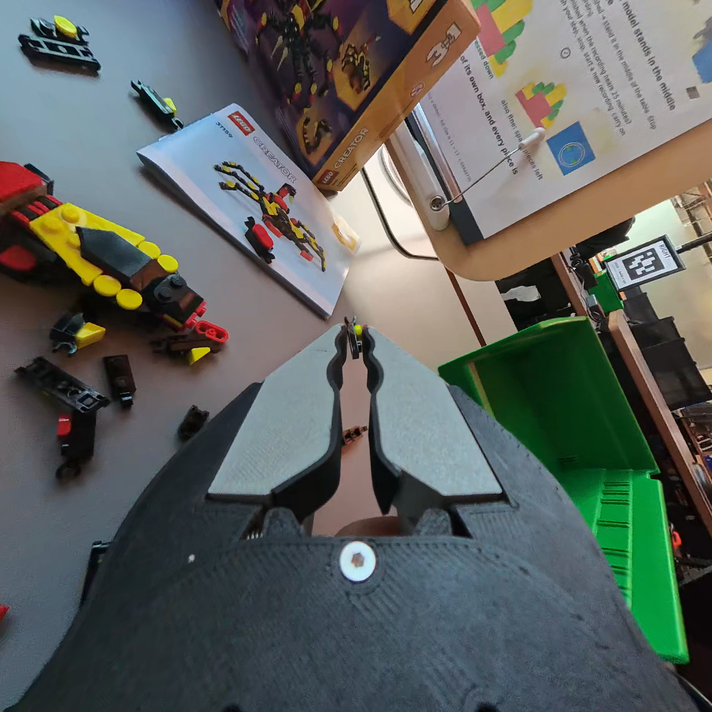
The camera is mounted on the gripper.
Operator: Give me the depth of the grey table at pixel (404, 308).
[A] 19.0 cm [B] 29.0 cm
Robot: B
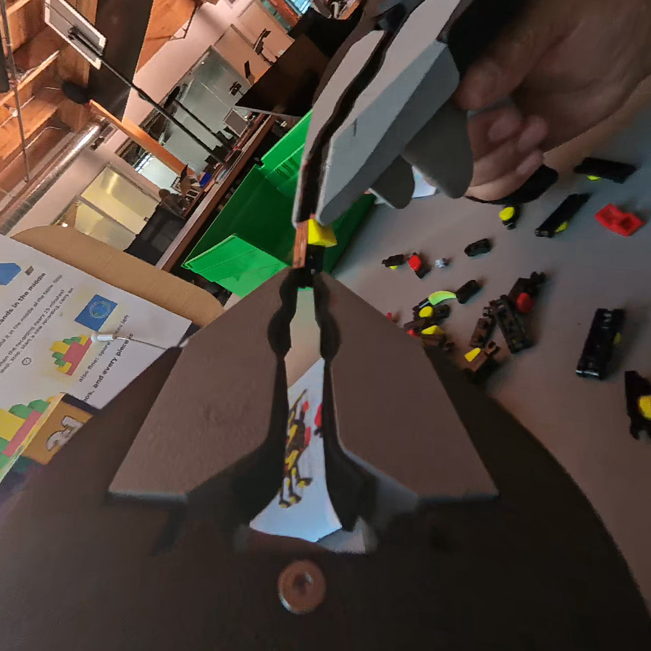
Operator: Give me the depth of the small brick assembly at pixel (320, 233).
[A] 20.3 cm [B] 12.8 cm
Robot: B
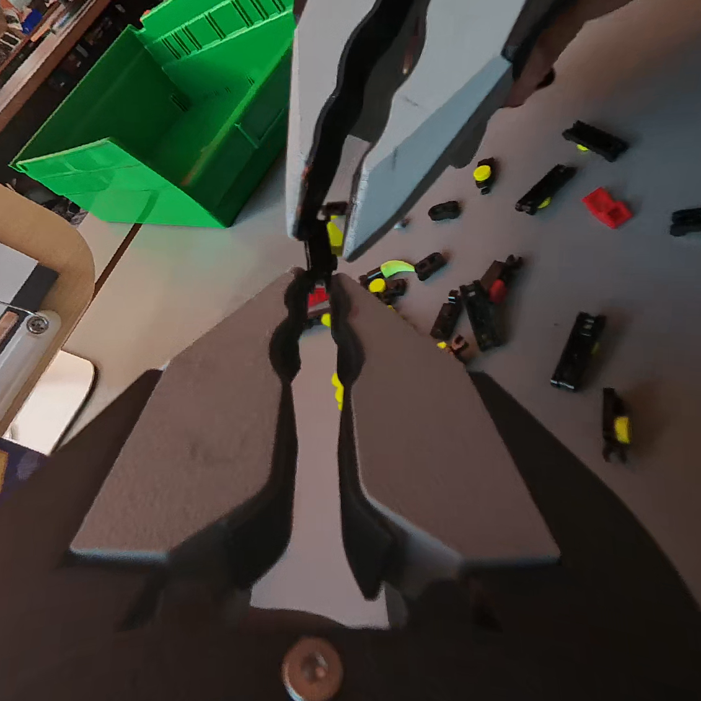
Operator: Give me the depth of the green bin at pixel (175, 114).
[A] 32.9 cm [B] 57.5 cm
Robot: B
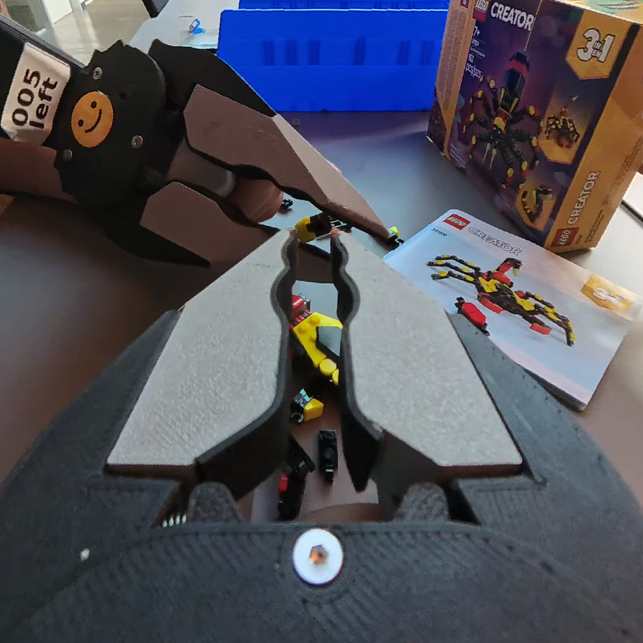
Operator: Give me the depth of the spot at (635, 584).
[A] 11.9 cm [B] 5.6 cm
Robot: B
